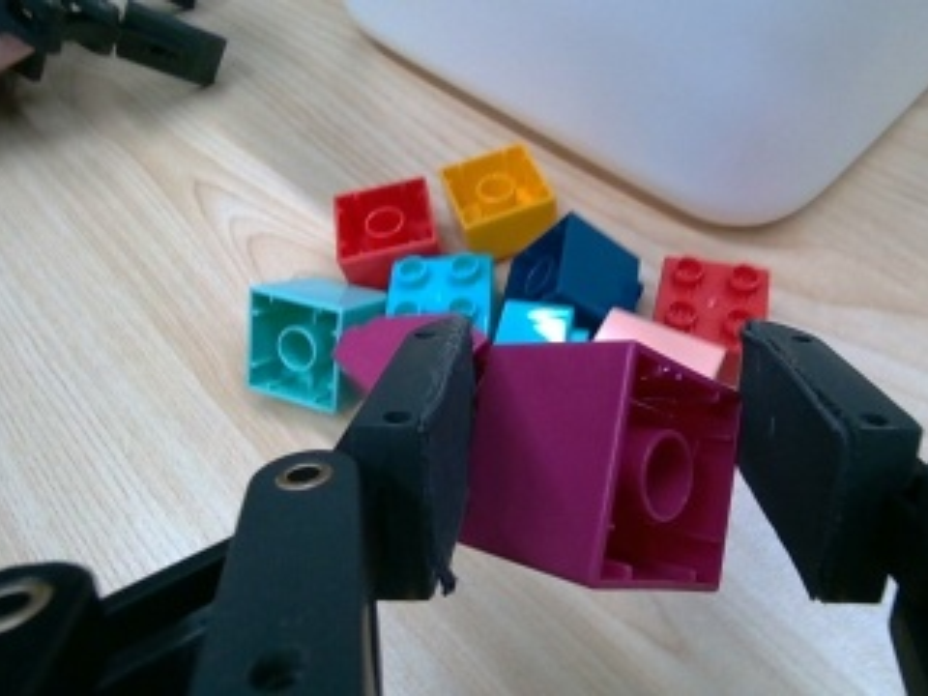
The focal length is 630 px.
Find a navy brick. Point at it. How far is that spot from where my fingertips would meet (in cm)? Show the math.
Where the fingertips would meet: pixel (604, 396), depth: about 11.2 cm
Navy brick: pixel (572, 268), depth: about 17.9 cm
Ahead = object depth - fingertip depth = 17.9 - 11.2 = 6.7 cm
Right of the fingertips: about -0.4 cm
Down from the fingertips: about -3.1 cm
Straight-line distance = sqrt(ahead^2 + right^2 + down^2) = sqrt(6.7^2 + (-0.4)^2 + (-3.1)^2) = 7.4 cm
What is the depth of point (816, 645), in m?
0.149
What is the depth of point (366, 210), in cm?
21.5
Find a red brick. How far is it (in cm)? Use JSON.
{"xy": [384, 227], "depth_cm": 21.2}
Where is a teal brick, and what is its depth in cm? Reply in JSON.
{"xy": [294, 343], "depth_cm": 18.7}
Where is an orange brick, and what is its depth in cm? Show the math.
Location: (500, 198)
Edges: (457, 219), (550, 185)
Apparent span = sqrt((550 - 457)^2 + (219 - 185)^2) = 99 px
True span: about 3.4 cm
Distance from the camera = focal length * true span / apparent span = 630 * 3.4 / 99 = 21.6 cm
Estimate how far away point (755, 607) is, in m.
0.154
